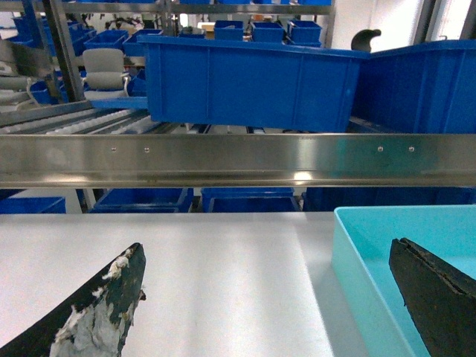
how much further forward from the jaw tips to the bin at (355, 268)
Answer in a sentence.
The gripper's remaining advance to be level with the bin at (355, 268) is 19.0 centimeters.
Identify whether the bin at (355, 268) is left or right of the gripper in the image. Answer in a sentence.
To center on the bin at (355, 268), the arm must translate right.
